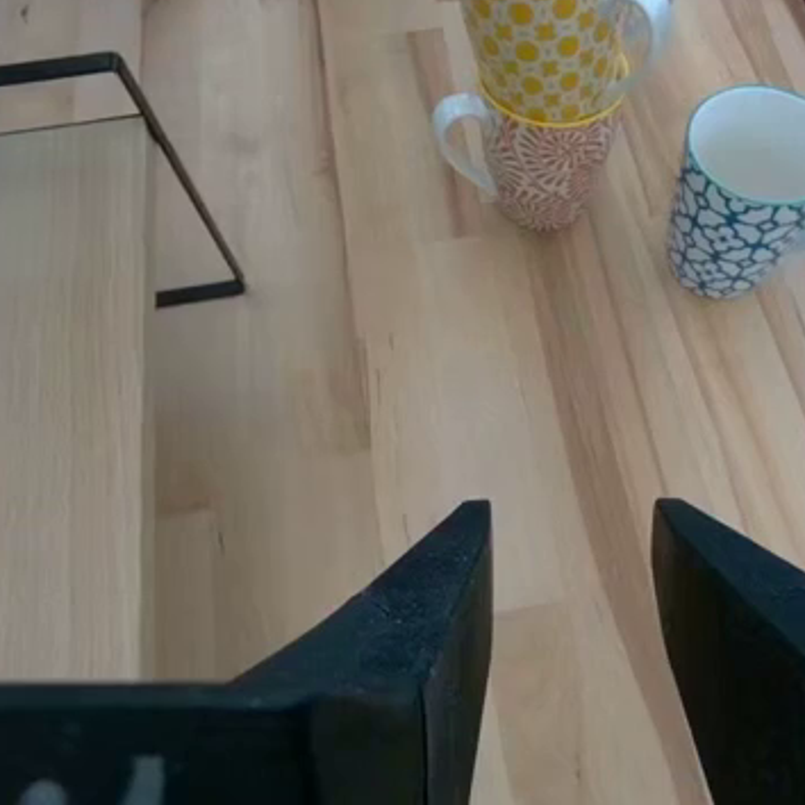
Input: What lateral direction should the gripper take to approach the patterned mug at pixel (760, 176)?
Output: right
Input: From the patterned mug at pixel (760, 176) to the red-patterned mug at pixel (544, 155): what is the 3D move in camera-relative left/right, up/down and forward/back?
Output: left 4.7 in, then up 0.5 in, then forward 0.3 in
